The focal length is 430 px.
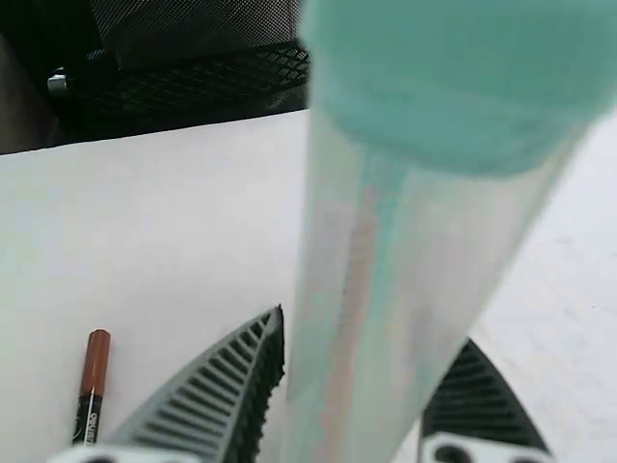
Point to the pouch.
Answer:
(405, 250)

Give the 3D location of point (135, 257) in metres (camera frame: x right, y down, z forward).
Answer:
(-0.115, 0.016, 0.291)

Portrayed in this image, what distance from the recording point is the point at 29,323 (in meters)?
0.26

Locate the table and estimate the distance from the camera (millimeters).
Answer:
[183, 260], 288 millimeters

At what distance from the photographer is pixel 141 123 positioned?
0.70 meters

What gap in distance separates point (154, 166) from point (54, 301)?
0.454ft

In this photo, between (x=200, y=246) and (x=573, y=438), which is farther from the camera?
(x=200, y=246)

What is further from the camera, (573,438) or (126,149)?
(126,149)

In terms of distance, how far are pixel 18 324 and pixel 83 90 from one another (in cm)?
51.2

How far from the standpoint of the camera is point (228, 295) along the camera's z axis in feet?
0.88

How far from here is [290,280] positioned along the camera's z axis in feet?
0.90

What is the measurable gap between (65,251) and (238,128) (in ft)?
0.59

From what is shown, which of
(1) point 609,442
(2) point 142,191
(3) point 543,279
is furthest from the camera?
(2) point 142,191

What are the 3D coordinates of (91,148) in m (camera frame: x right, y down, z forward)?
(-0.188, -0.073, 0.380)

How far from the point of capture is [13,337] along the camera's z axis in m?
0.25

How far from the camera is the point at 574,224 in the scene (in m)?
0.31

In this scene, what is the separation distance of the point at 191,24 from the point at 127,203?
421 millimetres

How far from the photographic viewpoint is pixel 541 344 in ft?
0.80

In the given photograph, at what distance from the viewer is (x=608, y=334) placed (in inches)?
9.73
